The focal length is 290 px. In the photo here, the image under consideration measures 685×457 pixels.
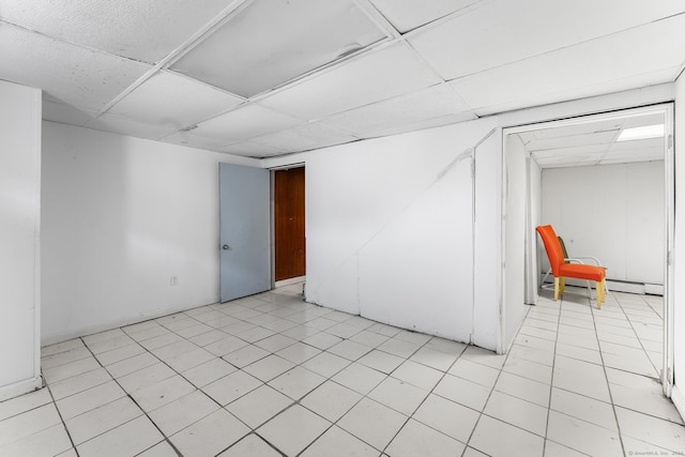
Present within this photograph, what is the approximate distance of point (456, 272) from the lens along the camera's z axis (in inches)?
125

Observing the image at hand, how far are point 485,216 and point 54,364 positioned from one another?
173 inches

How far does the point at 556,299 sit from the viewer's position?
4656 mm

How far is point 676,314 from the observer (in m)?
2.07

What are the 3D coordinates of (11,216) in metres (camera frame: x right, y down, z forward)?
(-2.57, -0.09, 2.26)

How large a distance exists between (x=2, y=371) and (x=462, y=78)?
4065 millimetres

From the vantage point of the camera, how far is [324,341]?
10.5 ft

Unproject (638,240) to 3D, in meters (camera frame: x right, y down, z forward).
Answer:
(5.18, 0.21, 5.10)

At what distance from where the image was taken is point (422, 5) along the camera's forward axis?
138 centimetres

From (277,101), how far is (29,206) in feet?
7.09

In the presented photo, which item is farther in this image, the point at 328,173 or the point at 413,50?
the point at 328,173

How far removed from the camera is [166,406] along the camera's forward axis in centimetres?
213

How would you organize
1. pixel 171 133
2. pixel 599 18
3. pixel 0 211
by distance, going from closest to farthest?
pixel 599 18, pixel 0 211, pixel 171 133

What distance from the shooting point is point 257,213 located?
5.07 metres

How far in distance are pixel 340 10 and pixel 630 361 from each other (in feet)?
12.5

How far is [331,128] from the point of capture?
337cm

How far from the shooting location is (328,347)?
3.07 meters

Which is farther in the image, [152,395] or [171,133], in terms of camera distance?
[171,133]

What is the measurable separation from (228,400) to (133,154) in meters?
3.26

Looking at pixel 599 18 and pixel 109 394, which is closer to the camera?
pixel 599 18

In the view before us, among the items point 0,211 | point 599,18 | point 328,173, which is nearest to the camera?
point 599,18

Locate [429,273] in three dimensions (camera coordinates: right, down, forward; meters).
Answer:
(1.01, 0.52, 3.37)

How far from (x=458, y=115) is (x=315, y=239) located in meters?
2.62
